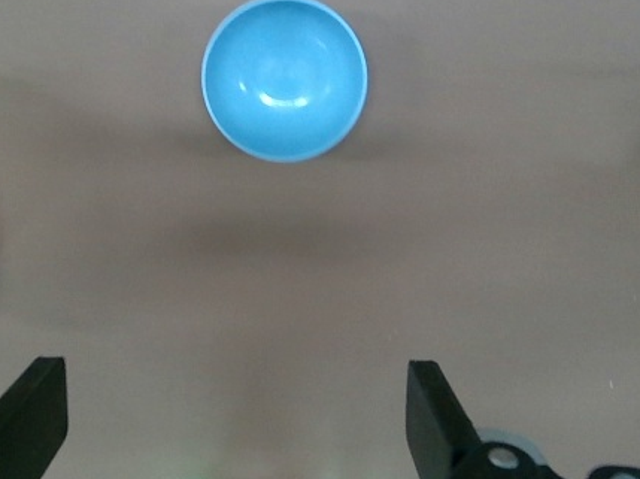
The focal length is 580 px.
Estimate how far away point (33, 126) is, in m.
0.540
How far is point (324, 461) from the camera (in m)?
0.625
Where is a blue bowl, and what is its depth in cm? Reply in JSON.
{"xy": [282, 64], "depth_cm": 50.6}
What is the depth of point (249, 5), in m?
0.458
